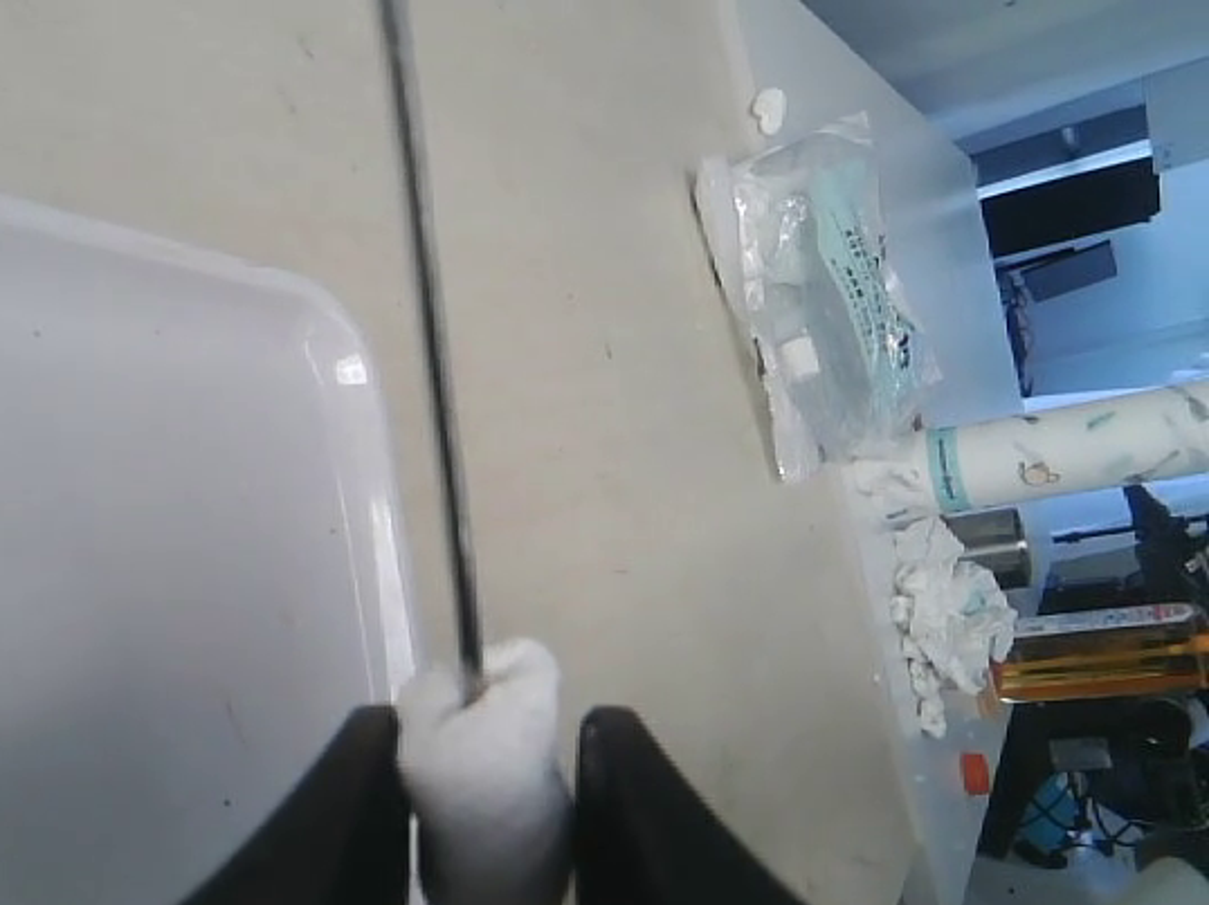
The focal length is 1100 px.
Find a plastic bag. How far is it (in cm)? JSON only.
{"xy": [792, 223], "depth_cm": 71.1}
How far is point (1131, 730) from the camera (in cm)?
127.9
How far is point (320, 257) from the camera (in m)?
0.339
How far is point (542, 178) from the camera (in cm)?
49.0
